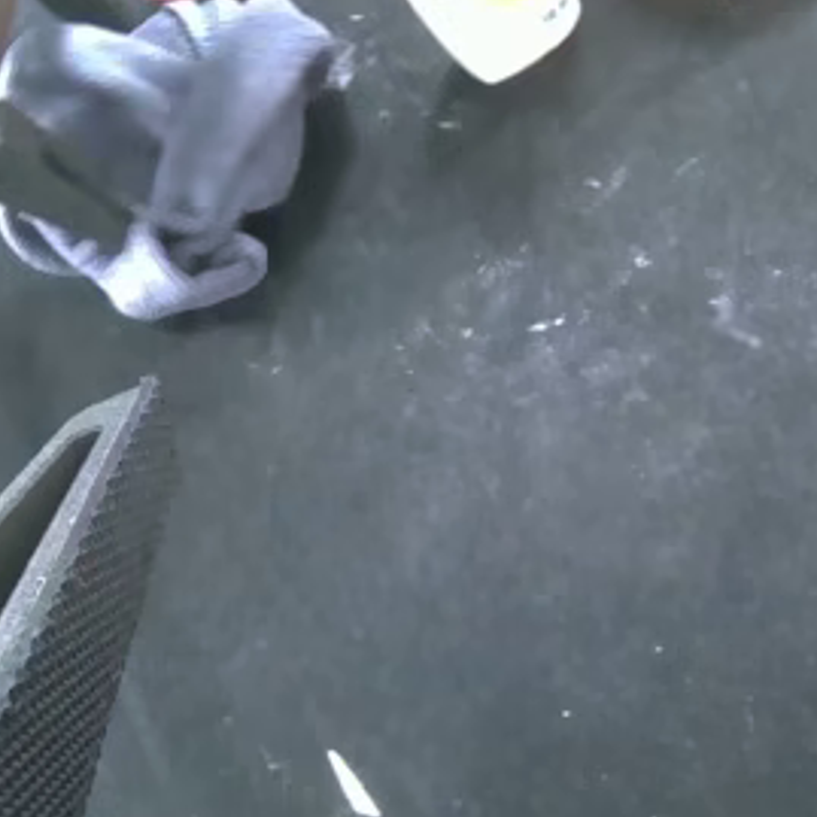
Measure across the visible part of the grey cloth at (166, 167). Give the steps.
True span ≈ 11.0 cm
Endpoints: (159, 9), (174, 309)
Apparent span = √((174 − 159)² + (309 − 9)²) = 300 px
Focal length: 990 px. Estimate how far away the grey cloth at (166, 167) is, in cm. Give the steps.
Depth = focal length × true span / apparent span = 990 × 11.0 / 300 = 36.3 cm
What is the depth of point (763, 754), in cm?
23.8
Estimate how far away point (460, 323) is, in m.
0.324
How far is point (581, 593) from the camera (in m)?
0.271
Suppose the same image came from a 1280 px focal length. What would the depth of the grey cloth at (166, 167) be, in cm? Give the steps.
Depth = focal length × true span / apparent span = 1280 × 11.0 / 300 = 46.9 cm
